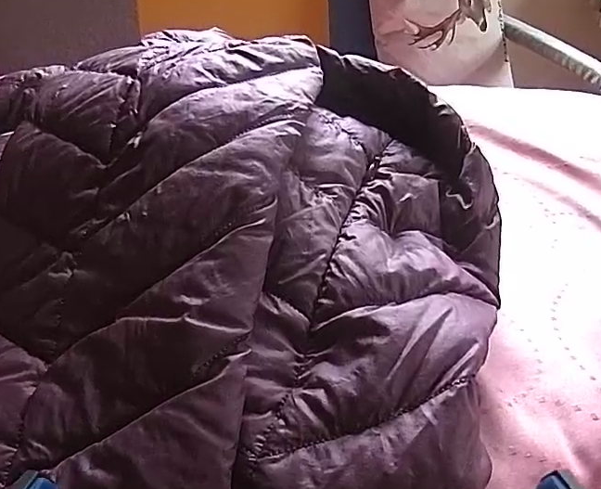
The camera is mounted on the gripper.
How far would I have to move to get from the surface at [216, 385] to the surface at [380, 24] in a straight line? Use m.

1.066m.

How far would I have to move to get from the surface at [514, 415] to the surface at [224, 232] in a straight line? Use m.

0.152m.

How far would I have to move to get from the surface at [10, 62] to the surface at [443, 112] in a straight line? Use m.

1.014m.

Distance of the surface at [216, 385] from the lens? Use m.

0.183m.

Check: the surface at [380, 24] nearer than 0.8m to camera?

No.

What's the depth of the surface at [10, 62] in this frame? Use m.

1.021m.

